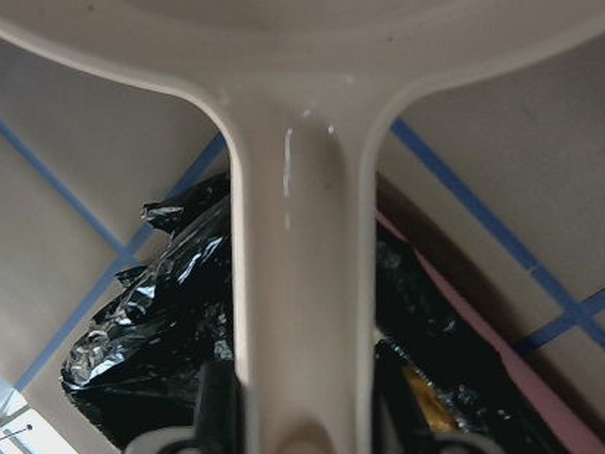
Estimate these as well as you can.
Prompt: Distance from camera: which is greater, the surface at x=475, y=107 or the surface at x=254, y=249?
Response: It's the surface at x=475, y=107.

Prompt: Does the camera see the surface at x=492, y=388 at a greater distance than the surface at x=260, y=191? True or false?
Response: True

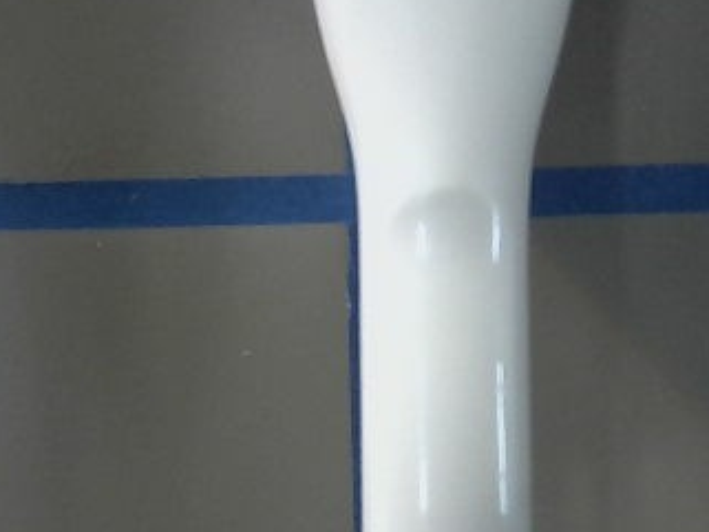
Prompt: Distance from camera: which is greater, the surface at x=261, y=488 or the surface at x=445, y=166?
Response: It's the surface at x=261, y=488.

Prompt: Does the camera see the surface at x=471, y=354 at a greater distance than the surface at x=586, y=349? True or false?
Response: False

